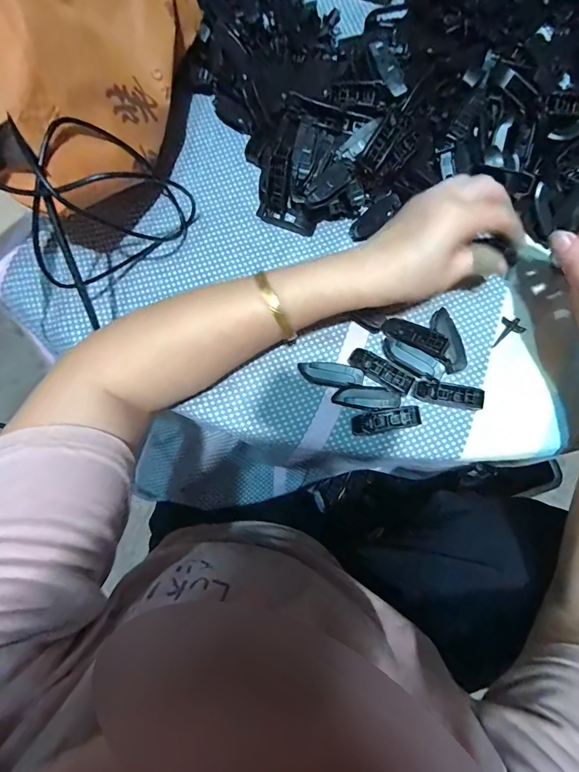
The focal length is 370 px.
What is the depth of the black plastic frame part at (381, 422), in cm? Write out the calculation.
Endpoints: (351, 427), (420, 415)
Actual span ~ 5.8 cm
Apparent span = sqrt((420 - 351)**2 + (427 - 415)**2) = 70 px
Depth = focal length * actual span / apparent span = 370 * 5.8 / 70 = 30.7 cm
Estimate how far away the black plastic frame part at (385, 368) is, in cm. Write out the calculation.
Endpoints: (350, 354), (411, 387)
Actual span ~ 5.8 cm
Apparent span = sqrt((411 - 350)**2 + (387 - 354)**2) = 69 px
Depth = focal length * actual span / apparent span = 370 * 5.8 / 69 = 31.1 cm
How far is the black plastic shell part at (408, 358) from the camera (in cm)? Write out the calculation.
Endpoints: (382, 345), (442, 375)
Actual span ~ 5.6 cm
Apparent span = sqrt((442 - 382)**2 + (375 - 345)**2) = 67 px
Depth = focal length * actual span / apparent span = 370 * 5.6 / 67 = 30.9 cm
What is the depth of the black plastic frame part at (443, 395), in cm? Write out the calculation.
Endpoints: (412, 387), (484, 401)
Actual span ~ 6.2 cm
Apparent span = sqrt((484 - 412)**2 + (401 - 387)**2) = 73 px
Depth = focal length * actual span / apparent span = 370 * 6.2 / 73 = 31.4 cm
